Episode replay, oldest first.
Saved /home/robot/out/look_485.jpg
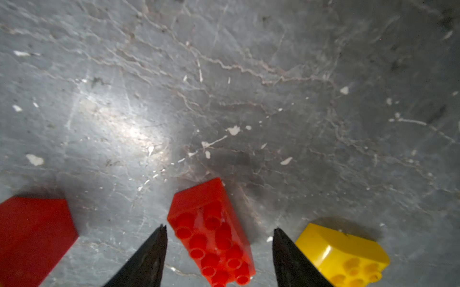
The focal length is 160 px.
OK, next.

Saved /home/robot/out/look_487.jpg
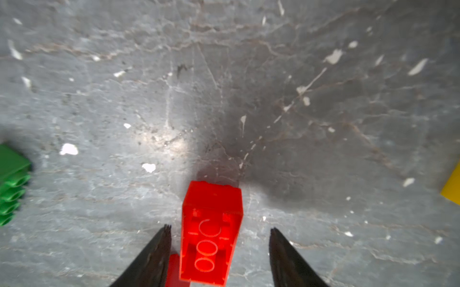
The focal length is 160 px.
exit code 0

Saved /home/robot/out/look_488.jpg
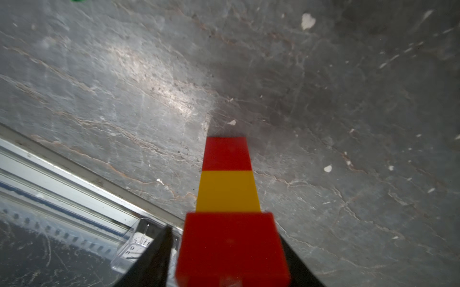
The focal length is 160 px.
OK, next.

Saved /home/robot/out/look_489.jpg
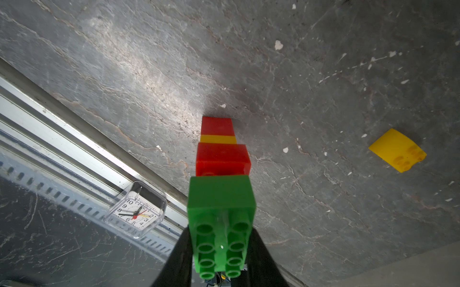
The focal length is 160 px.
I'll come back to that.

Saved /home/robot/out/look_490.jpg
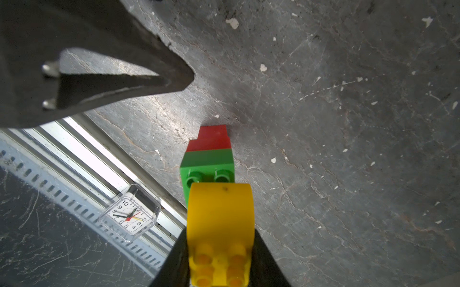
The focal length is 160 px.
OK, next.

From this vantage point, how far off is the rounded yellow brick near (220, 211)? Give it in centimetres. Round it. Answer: 8 centimetres
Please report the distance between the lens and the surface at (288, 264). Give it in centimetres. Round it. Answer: 32 centimetres
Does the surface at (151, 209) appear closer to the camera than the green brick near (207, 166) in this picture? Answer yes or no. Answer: No
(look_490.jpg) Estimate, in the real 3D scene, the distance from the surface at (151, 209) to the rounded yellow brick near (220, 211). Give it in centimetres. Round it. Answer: 19 centimetres
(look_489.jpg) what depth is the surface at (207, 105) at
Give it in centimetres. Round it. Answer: 17 centimetres
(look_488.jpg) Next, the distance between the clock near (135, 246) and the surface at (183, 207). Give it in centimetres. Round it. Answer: 7 centimetres
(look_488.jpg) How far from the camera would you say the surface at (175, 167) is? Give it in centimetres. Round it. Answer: 15 centimetres
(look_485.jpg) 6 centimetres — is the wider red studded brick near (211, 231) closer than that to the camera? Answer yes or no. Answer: No
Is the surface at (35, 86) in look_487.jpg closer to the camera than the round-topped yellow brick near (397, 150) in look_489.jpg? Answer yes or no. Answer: Yes
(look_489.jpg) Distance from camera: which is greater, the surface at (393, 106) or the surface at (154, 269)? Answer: The surface at (154, 269)
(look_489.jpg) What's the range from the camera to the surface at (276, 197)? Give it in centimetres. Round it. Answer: 25 centimetres
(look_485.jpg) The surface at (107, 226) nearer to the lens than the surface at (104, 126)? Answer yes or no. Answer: No
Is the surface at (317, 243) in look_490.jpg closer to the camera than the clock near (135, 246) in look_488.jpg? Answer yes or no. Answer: No
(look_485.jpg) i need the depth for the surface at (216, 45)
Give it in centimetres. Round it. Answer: 7 centimetres
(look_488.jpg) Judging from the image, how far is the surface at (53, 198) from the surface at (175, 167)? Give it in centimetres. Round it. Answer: 15 centimetres
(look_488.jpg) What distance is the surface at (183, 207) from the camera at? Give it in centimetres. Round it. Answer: 18 centimetres
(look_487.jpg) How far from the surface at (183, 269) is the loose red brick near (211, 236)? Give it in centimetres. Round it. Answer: 3 centimetres
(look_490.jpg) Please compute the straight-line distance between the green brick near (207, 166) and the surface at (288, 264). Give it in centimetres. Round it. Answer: 33 centimetres
